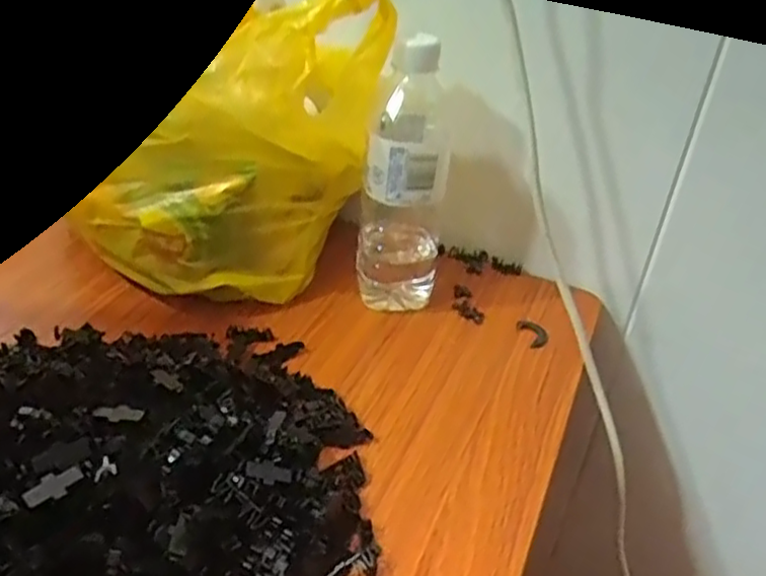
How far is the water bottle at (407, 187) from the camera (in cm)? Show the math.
Opposite edges: (422, 32), (386, 311)
True span ≈ 21.4 cm
Apparent span = √((422 − 386)² + (311 − 32)²) = 281 px
Focal length ≈ 700 px
Distance = focal length × true span ÷ apparent span = 700 × 21.4 ÷ 281 = 53.3 cm
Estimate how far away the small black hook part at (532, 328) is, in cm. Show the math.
Opposite edges: (522, 319), (542, 347)
True span ≈ 2.7 cm
Apparent span = √((542 − 522)² + (347 − 319)²) = 34 px
Distance = focal length × true span ÷ apparent span = 700 × 2.7 ÷ 34 = 55.6 cm
